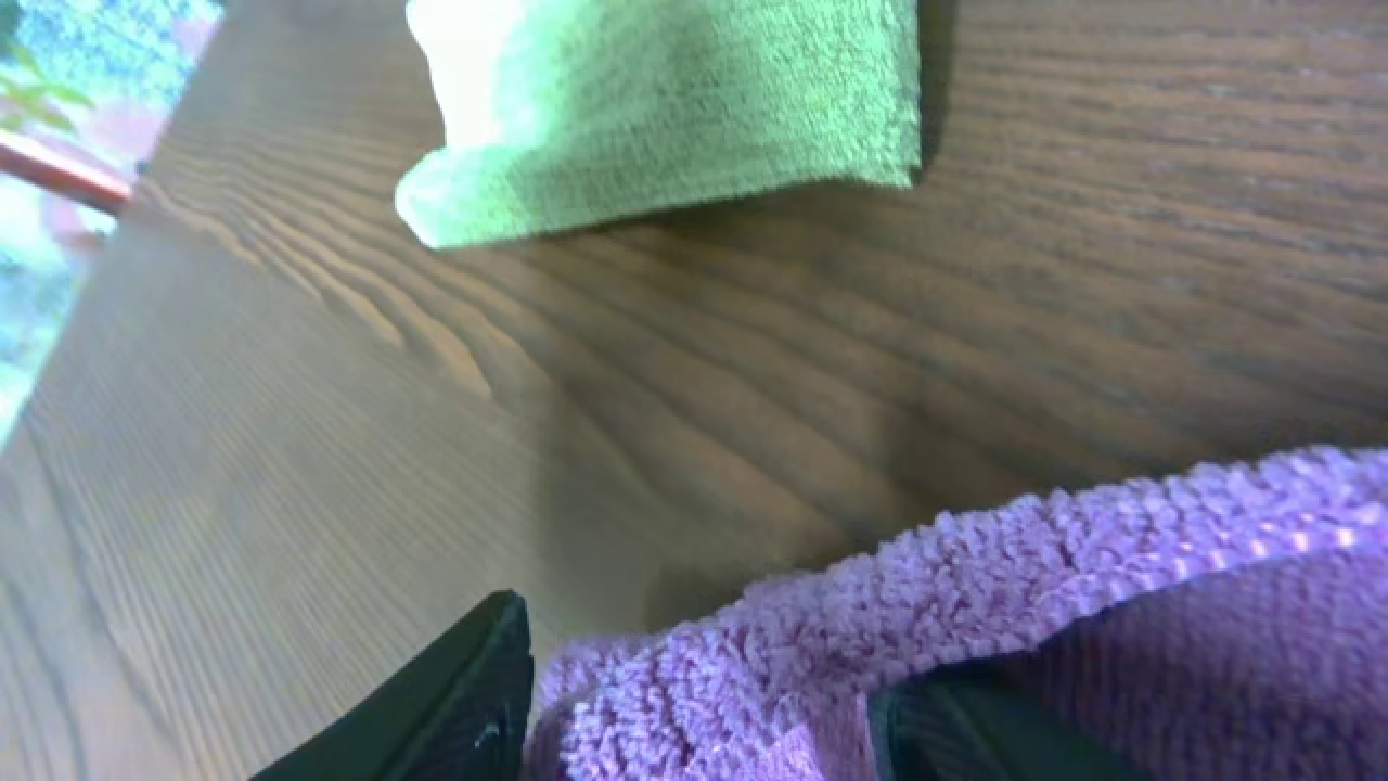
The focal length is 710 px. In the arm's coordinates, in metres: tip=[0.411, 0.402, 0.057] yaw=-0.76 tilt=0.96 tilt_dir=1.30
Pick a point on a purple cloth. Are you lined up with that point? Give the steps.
Purple cloth: pixel (1222, 675)
Spot straight below the gripper: (686, 645)
Error right in the picture ~ 0.059 m
Error up in the picture ~ -0.003 m
Picture right, in the arm's axes = (cos(yaw), sin(yaw)) = (cos(-0.76), sin(-0.76)) = (0.725, -0.689)
Picture up, in the arm's axes = (-sin(yaw), cos(yaw)) = (0.689, 0.725)
Move = error right * picture right + error up * picture up = 0.059 * (0.725, -0.689) + (-0.003) * (0.689, 0.725) = (0.041, -0.043) m
Target = tip + move = (0.411, 0.402) + (0.041, -0.043) = (0.452, 0.359) m
Length of the move = sqrt(0.041**2 + (-0.043)**2) = 0.059 m
Lined up (within 0.02 m)? 0.059 >= 0.02, so no
